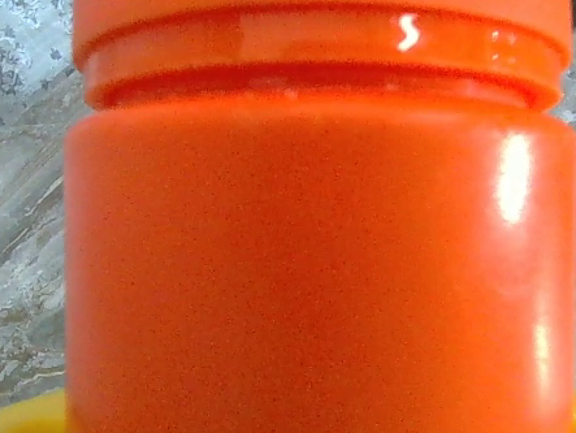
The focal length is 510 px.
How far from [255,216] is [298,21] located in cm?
1.8

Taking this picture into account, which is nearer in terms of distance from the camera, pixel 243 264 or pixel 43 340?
pixel 243 264

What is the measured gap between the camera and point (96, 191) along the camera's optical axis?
0.052m

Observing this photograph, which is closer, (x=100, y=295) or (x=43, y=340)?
(x=100, y=295)

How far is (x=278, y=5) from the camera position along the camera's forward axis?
0.146 feet

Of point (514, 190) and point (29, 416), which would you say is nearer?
point (514, 190)

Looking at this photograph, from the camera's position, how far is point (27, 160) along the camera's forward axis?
47.3cm

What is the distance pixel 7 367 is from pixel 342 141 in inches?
14.73

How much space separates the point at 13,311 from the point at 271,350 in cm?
38.6

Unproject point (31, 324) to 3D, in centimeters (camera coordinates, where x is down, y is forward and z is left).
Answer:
(7.5, 36.6, 17.9)

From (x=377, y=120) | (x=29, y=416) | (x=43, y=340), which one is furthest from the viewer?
(x=43, y=340)

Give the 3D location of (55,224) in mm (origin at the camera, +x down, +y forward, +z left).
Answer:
(6, 421, 189)

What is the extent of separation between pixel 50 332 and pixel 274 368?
0.360 m

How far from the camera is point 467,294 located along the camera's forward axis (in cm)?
4.6

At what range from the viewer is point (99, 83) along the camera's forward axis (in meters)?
0.055

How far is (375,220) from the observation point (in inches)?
1.76

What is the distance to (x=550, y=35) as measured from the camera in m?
0.050

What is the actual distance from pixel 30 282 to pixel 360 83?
1.313ft

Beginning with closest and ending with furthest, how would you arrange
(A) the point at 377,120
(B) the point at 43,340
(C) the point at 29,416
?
(A) the point at 377,120
(C) the point at 29,416
(B) the point at 43,340

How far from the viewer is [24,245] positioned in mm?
412

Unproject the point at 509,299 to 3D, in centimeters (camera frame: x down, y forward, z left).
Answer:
(0.8, 4.8, -2.1)

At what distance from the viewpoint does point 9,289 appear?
38.7cm

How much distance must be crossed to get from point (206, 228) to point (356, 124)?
0.016 meters
